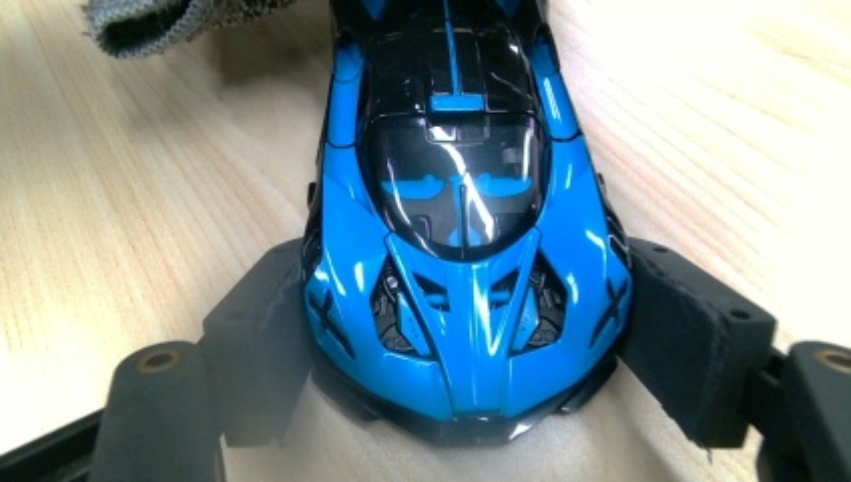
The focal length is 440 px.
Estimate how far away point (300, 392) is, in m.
0.082
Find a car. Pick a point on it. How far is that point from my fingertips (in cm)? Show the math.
Where the fingertips would meet: at (459, 266), depth ~ 11.2 cm
Car: at (464, 252), depth ~ 7.7 cm
Ahead = object depth - fingertip depth = 7.7 - 11.2 = -3.5 cm
Right of the fingertips ~ -0.2 cm
Down from the fingertips ~ -0.5 cm
Total distance = sqrt(ahead**2 + right**2 + down**2) = sqrt((-3.5)**2 + (-0.2)**2 + (-0.5)**2) = 3.5 cm
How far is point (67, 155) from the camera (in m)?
0.134
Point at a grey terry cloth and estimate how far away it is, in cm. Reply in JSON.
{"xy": [137, 27], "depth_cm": 12.5}
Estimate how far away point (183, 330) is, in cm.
10.5
